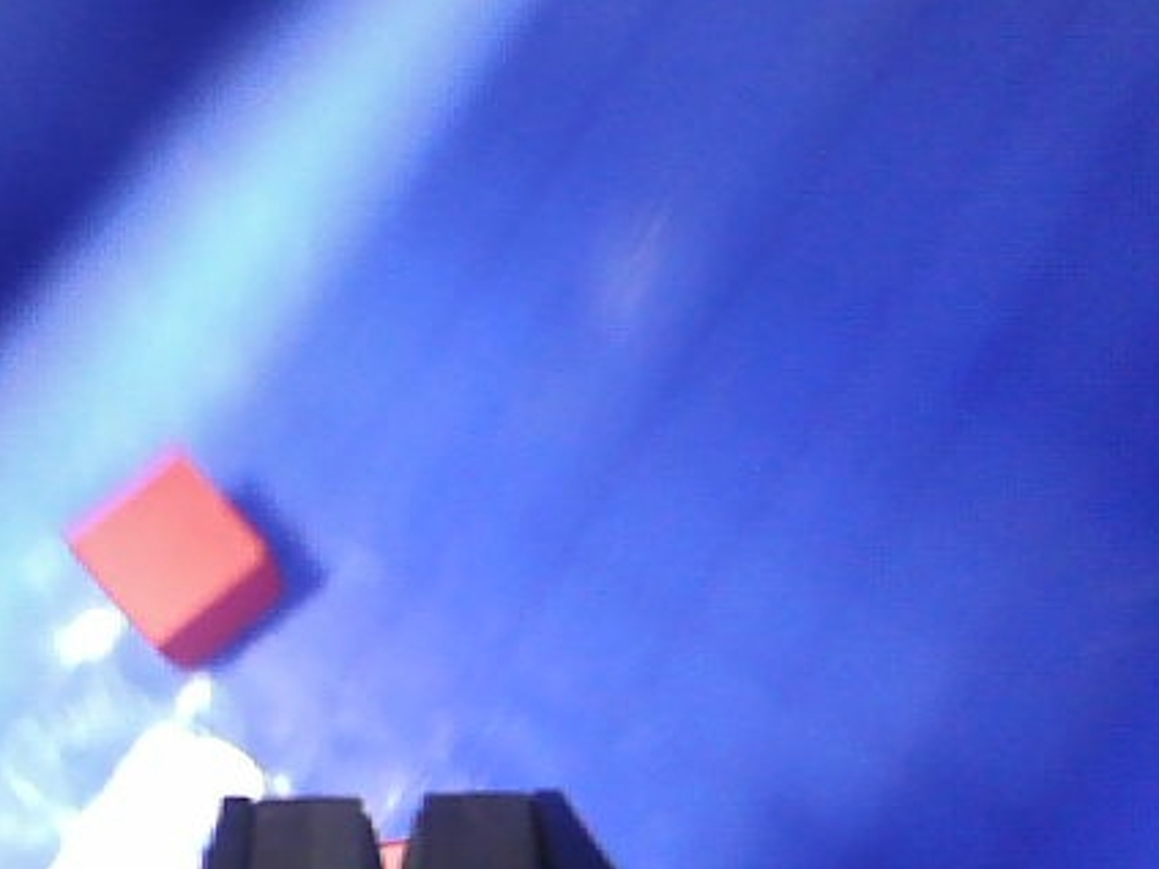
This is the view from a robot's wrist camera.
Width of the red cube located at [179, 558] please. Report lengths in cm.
Looks like 4.7 cm.
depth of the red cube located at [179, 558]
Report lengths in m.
Around 0.329 m.
